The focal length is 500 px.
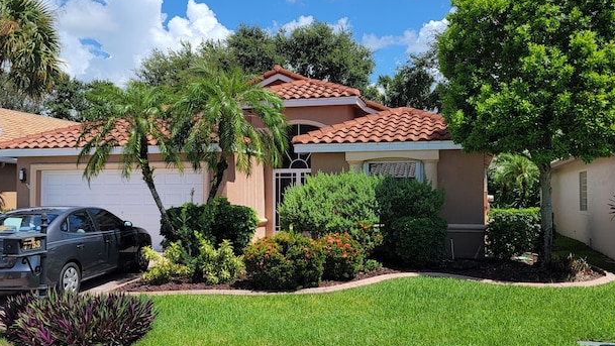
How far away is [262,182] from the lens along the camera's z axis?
15.0 meters

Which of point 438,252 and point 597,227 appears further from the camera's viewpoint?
point 597,227

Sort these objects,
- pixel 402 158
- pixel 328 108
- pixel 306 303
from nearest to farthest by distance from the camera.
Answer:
pixel 306 303 < pixel 402 158 < pixel 328 108

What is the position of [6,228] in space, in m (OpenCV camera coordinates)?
(-5.20, 0.96, 8.63)

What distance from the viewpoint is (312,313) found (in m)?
7.16

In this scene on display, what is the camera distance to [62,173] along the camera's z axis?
14.6 meters

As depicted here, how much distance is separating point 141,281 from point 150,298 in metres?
1.97

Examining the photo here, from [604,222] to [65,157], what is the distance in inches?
588

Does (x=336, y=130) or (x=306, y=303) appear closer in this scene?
(x=306, y=303)

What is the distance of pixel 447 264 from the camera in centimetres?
1077

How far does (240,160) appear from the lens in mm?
9610

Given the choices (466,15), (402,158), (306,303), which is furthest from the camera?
(402,158)

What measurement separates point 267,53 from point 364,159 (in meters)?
21.6

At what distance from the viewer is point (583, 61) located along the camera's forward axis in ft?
28.0

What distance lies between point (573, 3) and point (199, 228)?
8195 millimetres

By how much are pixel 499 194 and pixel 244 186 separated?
15.7 m

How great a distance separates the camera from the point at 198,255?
32.2 ft

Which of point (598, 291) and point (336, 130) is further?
point (336, 130)

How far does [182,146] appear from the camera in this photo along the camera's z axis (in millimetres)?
10032

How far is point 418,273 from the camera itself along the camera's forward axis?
9.83 m

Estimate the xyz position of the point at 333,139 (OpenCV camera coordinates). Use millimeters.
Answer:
(657, -836, 12588)

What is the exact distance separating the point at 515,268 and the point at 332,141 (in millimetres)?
5053

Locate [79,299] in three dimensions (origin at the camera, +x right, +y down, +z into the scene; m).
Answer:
(-2.72, 1.50, 5.96)
